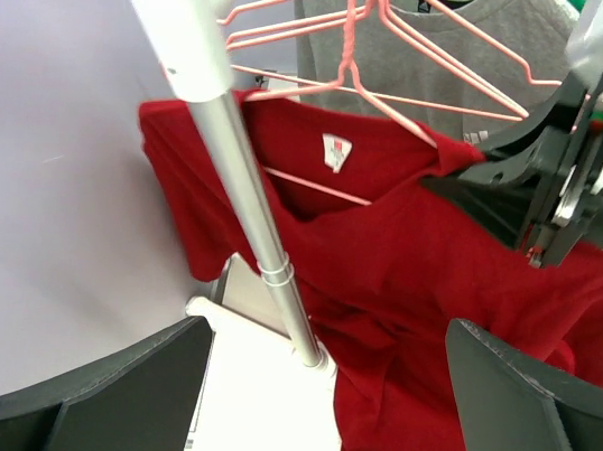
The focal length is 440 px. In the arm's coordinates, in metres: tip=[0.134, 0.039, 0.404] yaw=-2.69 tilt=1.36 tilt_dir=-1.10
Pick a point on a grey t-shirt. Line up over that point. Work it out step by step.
Grey t-shirt: at (481, 46)
Spot straight below the gripper: (363, 448)
Error right in the picture ≈ 0.124 m
Error up in the picture ≈ 0.330 m
Picture right, in the arm's axes = (cos(yaw), sin(yaw)) = (cos(-2.69), sin(-2.69)) = (-0.900, -0.436)
Picture up, in the arm's axes = (-sin(yaw), cos(yaw)) = (0.436, -0.900)
Move = error right × picture right + error up × picture up = 0.124 × (-0.900, -0.436) + 0.330 × (0.436, -0.900) = (0.032, -0.351) m
New position = tip + move = (0.134, 0.039) + (0.032, -0.351) = (0.166, -0.312) m
Distance to move = √(0.032² + (-0.351)²) = 0.352 m
Already lined up (within 0.02 m)? 0.352 ≥ 0.02, so no
